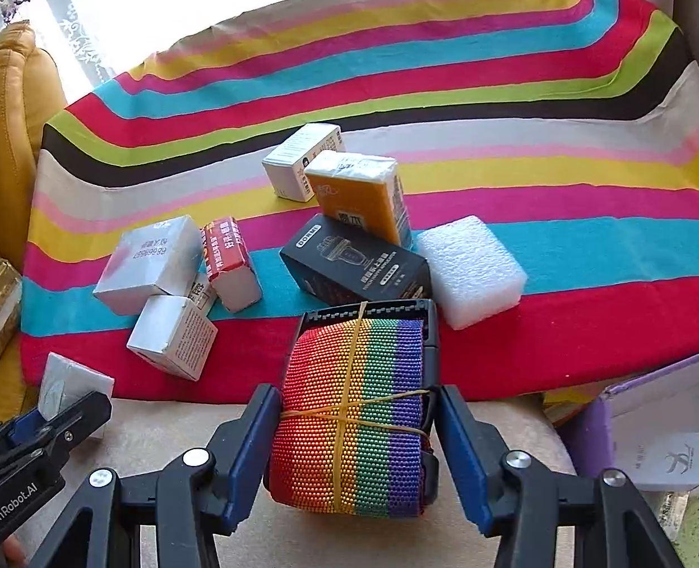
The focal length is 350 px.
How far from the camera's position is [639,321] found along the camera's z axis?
0.165 meters

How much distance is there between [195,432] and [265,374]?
61 millimetres

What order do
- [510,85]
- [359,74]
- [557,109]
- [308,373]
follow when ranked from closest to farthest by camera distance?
[308,373] < [557,109] < [510,85] < [359,74]

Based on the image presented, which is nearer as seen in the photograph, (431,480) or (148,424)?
(431,480)

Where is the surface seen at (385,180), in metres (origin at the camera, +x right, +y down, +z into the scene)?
(0.018, -0.054, 0.174)

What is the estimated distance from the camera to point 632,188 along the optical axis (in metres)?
0.232

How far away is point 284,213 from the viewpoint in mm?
295

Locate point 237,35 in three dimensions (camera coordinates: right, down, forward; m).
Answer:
(-0.200, -0.444, 0.476)

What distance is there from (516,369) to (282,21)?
0.619 m

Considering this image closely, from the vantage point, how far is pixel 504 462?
6.8 centimetres

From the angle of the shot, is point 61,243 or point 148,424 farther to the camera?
point 61,243

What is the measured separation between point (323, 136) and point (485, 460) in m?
0.278

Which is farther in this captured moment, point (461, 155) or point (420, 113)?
point (420, 113)

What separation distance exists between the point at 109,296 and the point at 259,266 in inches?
4.99

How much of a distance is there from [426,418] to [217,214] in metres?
0.293

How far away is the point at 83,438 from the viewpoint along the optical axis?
12.8 centimetres

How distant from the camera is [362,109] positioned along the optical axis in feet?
1.301

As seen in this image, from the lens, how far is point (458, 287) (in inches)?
7.04

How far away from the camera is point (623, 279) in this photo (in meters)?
0.185

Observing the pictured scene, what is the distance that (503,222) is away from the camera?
23.8cm

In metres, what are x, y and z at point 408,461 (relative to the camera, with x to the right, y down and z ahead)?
(0.017, 0.051, 0.089)

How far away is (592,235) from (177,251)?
12.04 inches

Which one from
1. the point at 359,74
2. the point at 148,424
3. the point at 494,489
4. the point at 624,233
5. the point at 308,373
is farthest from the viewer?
the point at 359,74
